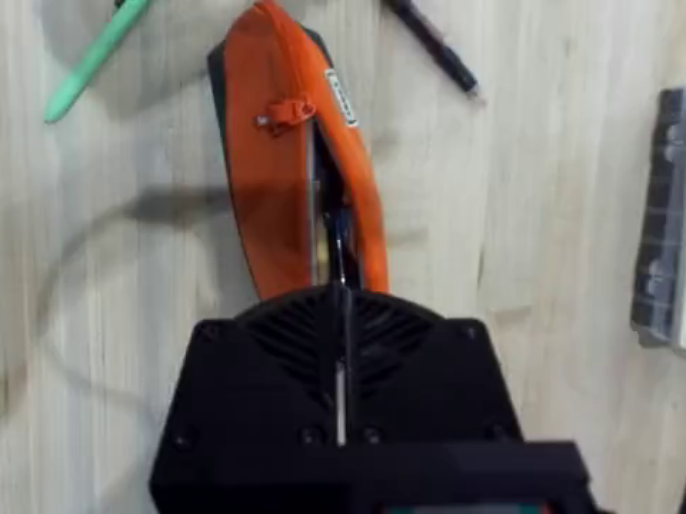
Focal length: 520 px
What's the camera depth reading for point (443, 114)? 37.8 centimetres.
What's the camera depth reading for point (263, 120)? 28.8 centimetres.
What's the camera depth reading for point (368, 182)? 27.4 centimetres.
